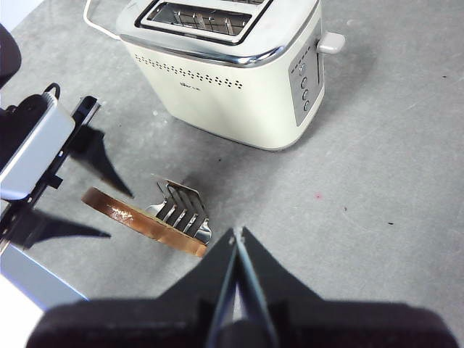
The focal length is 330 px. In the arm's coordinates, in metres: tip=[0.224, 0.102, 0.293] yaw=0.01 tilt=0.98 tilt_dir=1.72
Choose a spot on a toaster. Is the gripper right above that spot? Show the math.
Toaster: at (234, 68)
Going straight down, the gripper lands at: (287, 346)
Gap right in the picture ≈ -0.025 m
Gap up in the picture ≈ 0.234 m
Picture right, in the arm's axes = (cos(yaw), sin(yaw)) = (cos(0.01), sin(0.01)) = (1.000, 0.010)
Picture up, in the arm's axes = (-sin(yaw), cos(yaw)) = (-0.010, 1.000)
Move = gap right * picture right + gap up * picture up = -0.025 * (1.000, 0.010) + 0.234 * (-0.010, 1.000) = (-0.027, 0.234) m
Goal = tip + move = (0.224, 0.102) + (-0.027, 0.234) = (0.197, 0.336) m
Distance to move = sqrt((-0.027)^2 + 0.234^2) = 0.236 m
Lined up (within 0.02 m)? 0.236 >= 0.02, so no
